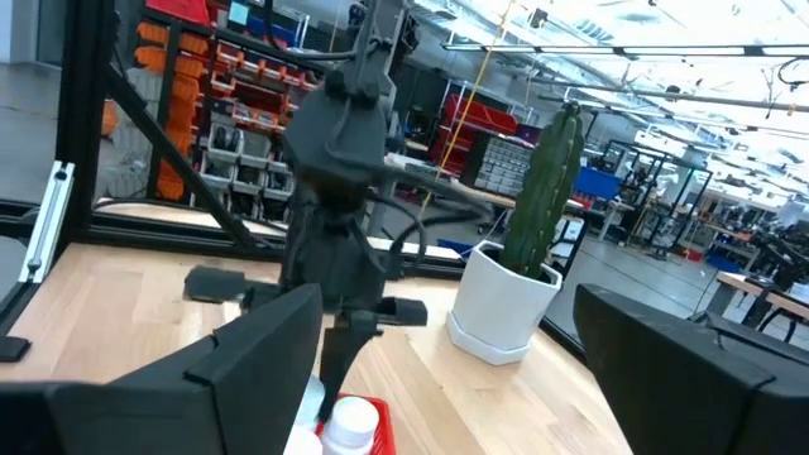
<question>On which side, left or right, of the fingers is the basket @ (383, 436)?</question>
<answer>left</answer>
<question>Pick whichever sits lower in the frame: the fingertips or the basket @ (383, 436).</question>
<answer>the basket @ (383, 436)</answer>
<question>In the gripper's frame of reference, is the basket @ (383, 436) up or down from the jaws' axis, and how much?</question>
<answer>down 0.216 meters</answer>
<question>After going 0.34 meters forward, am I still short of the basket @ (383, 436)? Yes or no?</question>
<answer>no</answer>
